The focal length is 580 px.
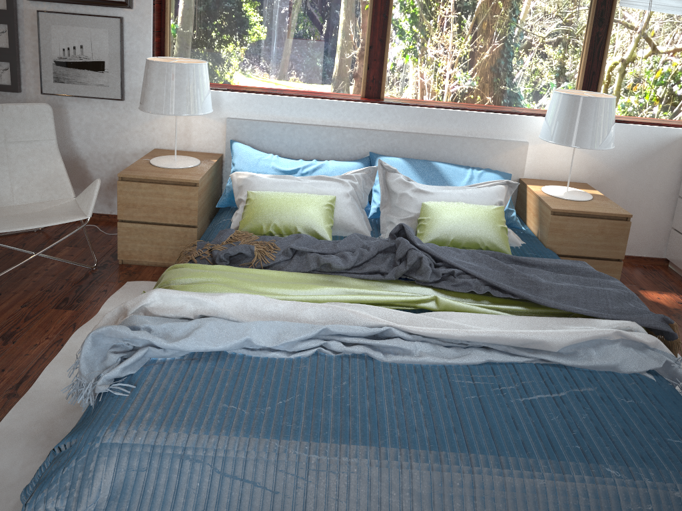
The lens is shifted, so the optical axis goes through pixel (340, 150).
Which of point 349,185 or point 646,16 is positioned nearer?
point 349,185

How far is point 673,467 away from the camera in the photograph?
5.12 ft

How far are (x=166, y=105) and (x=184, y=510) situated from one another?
2.09m

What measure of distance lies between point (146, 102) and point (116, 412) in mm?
1861

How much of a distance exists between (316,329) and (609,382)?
98 cm

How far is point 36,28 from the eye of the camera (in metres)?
3.50

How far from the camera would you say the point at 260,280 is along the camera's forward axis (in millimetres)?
2279

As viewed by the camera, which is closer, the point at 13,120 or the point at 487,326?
the point at 487,326

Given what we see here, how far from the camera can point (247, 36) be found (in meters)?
3.64

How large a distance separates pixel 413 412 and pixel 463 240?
1266mm

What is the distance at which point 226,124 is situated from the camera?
3578mm

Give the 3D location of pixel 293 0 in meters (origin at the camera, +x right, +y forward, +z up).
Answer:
(-0.29, 3.58, 0.92)

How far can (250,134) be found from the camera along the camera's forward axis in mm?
3592

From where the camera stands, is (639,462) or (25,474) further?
(25,474)

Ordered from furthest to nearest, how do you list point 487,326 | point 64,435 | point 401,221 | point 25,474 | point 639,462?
point 401,221, point 487,326, point 64,435, point 25,474, point 639,462

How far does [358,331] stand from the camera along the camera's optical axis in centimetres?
196

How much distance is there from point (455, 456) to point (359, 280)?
0.90 m

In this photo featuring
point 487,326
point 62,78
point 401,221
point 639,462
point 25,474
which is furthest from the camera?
point 62,78

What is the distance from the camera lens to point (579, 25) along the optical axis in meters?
3.60

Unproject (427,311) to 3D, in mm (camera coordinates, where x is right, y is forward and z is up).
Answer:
(341, 2299, -637)

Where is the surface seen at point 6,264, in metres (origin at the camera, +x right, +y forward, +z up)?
(-1.76, 3.06, -0.60)

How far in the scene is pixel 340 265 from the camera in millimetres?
2377

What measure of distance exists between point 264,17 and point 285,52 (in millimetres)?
249
